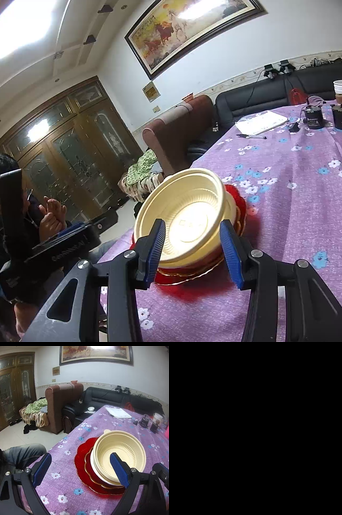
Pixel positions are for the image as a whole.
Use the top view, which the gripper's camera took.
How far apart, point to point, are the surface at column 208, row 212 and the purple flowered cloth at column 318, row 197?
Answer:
Just about 17.4 cm.
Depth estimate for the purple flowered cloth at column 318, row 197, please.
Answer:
I'd estimate 16.4 cm.
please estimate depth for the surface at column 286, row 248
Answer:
Approximately 14.4 cm.
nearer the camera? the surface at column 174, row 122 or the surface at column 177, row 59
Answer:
The surface at column 174, row 122.
